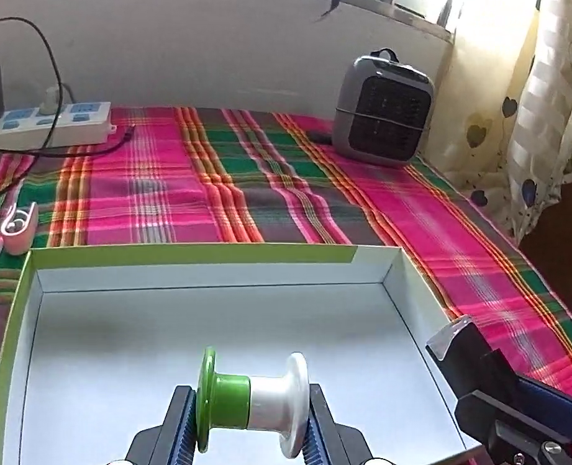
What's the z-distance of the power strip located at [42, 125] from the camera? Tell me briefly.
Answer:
Roughly 0.333 m.
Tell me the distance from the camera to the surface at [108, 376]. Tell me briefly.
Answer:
Close to 0.166 m.
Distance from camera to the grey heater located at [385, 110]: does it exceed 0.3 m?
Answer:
yep
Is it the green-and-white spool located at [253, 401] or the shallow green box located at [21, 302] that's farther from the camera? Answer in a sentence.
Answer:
It's the shallow green box.
